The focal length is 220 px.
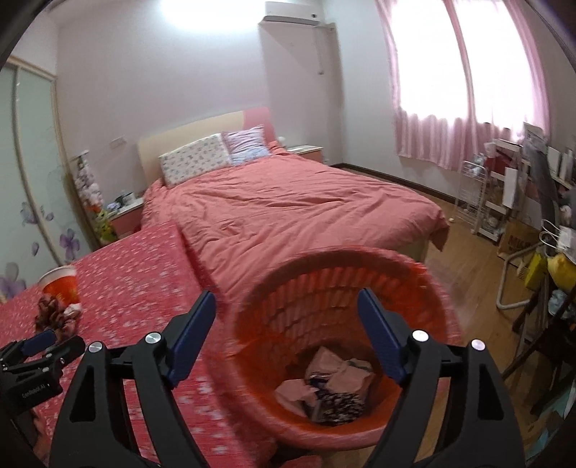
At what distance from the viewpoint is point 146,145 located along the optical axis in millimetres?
1725

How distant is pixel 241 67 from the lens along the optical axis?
190.7cm

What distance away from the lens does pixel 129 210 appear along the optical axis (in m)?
1.633

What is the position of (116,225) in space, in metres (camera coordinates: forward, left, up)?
(1.619, 1.614, 0.094)

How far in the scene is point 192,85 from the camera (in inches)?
68.98

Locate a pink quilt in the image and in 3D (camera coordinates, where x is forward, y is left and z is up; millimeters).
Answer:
[288,209], at (1062, -1, 124)

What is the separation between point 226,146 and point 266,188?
100.9 centimetres

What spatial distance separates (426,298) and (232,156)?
2131 mm

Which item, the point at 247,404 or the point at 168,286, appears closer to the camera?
the point at 247,404

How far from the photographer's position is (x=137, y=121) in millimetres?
1616

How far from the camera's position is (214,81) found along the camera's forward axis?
1.844 metres

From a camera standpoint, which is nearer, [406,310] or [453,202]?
[406,310]

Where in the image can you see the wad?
(54,317)

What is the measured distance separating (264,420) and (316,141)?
2998 millimetres

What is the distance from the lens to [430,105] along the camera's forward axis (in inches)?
61.90

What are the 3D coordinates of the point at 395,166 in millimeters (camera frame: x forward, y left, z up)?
(2361, -1282, 826)

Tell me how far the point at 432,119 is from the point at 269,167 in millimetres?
1670

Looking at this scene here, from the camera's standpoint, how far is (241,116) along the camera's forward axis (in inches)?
82.70

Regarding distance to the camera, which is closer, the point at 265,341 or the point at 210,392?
the point at 210,392
